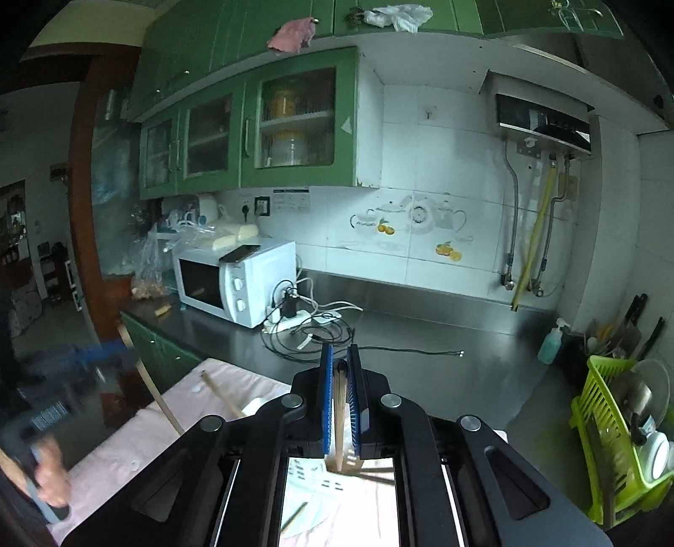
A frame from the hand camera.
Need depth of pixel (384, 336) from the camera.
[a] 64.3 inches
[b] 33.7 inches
[b]
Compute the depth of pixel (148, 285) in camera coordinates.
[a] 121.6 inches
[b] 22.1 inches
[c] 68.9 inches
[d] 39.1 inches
[d]
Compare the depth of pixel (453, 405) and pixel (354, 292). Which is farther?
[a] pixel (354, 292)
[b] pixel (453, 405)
[a]
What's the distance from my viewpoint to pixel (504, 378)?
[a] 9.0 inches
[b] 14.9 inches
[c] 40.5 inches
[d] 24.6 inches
[d]
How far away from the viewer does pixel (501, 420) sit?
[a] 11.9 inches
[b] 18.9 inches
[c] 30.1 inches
[b]
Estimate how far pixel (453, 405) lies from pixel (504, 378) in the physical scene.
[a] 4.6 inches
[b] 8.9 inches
[b]
